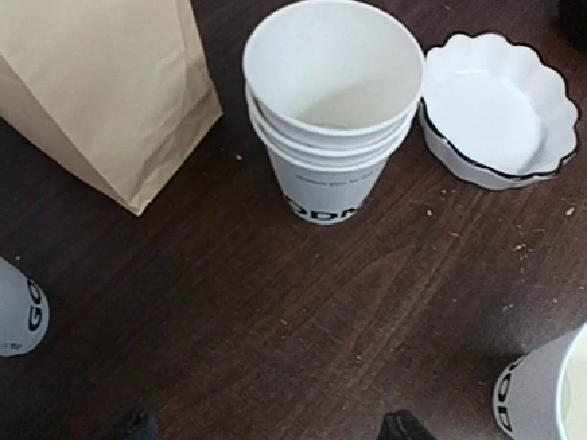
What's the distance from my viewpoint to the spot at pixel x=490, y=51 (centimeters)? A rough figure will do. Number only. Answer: 35
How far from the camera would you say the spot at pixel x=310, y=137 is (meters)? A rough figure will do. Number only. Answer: 0.20
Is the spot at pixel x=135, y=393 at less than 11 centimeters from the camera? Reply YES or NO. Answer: NO
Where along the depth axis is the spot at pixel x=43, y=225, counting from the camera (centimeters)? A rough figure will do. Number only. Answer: 33
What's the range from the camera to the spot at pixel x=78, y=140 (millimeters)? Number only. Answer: 227
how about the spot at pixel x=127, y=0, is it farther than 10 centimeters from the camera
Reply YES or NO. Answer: YES
